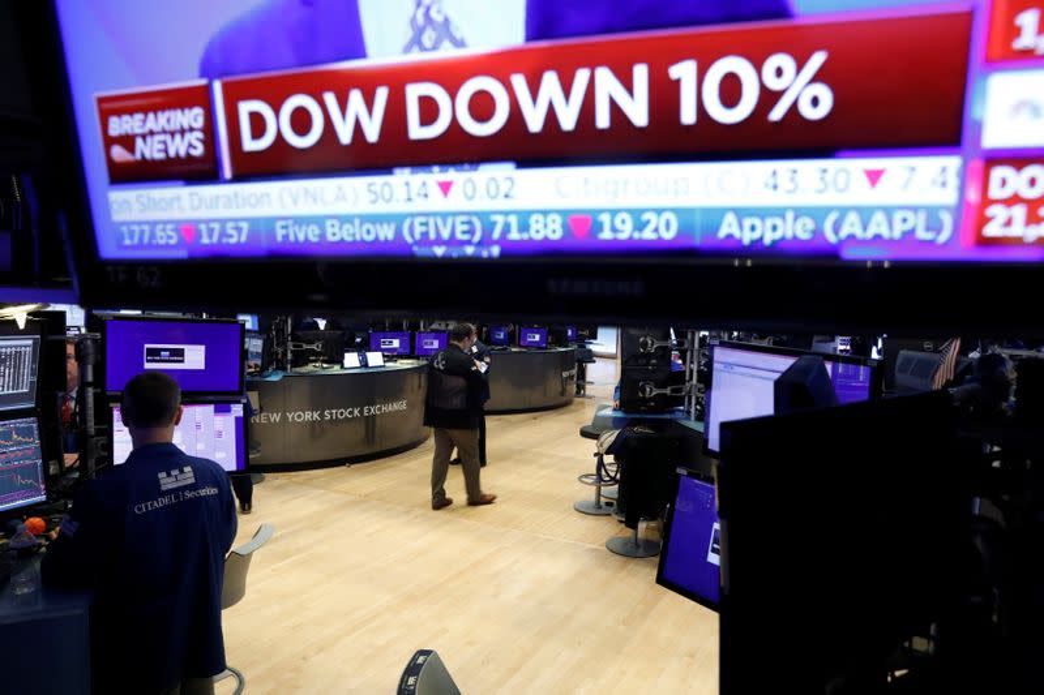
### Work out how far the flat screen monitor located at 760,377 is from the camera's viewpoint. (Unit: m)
2.36 m

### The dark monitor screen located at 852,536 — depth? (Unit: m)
1.24 m

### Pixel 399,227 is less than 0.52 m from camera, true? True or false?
false

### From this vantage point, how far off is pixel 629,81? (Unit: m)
1.12 m

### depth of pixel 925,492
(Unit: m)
1.34 m

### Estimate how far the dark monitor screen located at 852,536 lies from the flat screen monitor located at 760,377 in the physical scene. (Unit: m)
1.15 m

